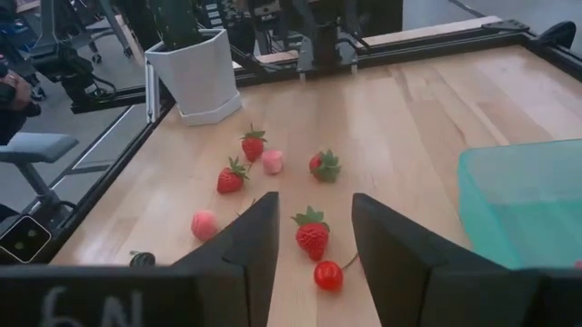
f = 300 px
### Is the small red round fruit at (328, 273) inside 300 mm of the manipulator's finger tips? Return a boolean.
True

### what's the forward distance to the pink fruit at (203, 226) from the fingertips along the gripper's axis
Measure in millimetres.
Approximately 182 mm.

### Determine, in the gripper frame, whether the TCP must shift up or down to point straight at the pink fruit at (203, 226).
For pointing at the pink fruit at (203, 226), the required vertical shift in gripper coordinates is down.

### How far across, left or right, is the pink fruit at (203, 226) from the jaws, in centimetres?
From here, 10.7 cm to the left.

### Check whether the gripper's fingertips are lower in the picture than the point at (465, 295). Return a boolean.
False.

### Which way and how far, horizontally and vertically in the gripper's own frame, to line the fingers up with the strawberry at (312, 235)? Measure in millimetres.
To center the strawberry at (312, 235) on the tool axis, the gripper moves 10 mm to the right and 108 mm down.

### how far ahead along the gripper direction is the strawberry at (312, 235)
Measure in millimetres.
143 mm or so.

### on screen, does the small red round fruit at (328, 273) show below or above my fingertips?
In the photo, the small red round fruit at (328, 273) is below the fingertips.

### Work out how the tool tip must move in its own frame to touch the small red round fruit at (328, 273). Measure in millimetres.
It's 22 mm to the right, 122 mm down and 107 mm forward.

